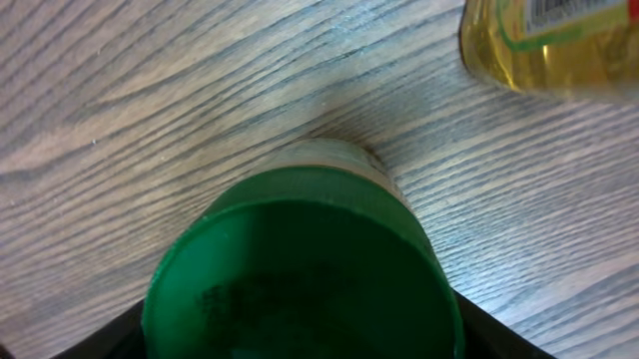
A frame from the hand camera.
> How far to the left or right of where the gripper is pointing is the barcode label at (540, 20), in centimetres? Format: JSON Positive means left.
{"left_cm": -5.5}
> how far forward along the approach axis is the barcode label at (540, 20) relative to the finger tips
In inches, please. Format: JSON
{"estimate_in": 0.6}
